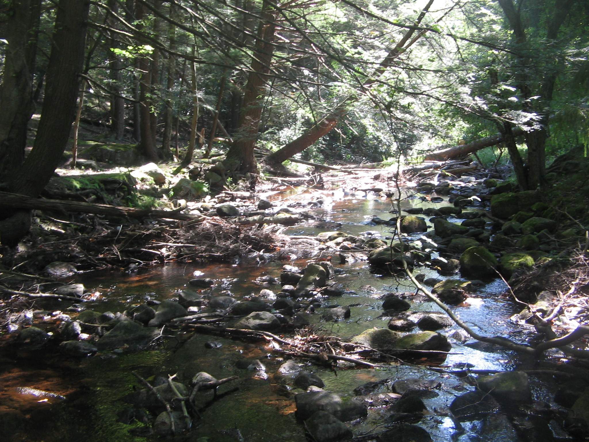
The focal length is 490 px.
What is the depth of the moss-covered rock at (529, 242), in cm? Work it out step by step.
Edge pixels: (515, 244), (539, 244)
True size ≈ 40.7 cm
Apparent size = 539 - 515 = 24 px
Distance from the camera = focal length * true size / apparent size = 490 * 40.7 / 24 = 831.0 cm
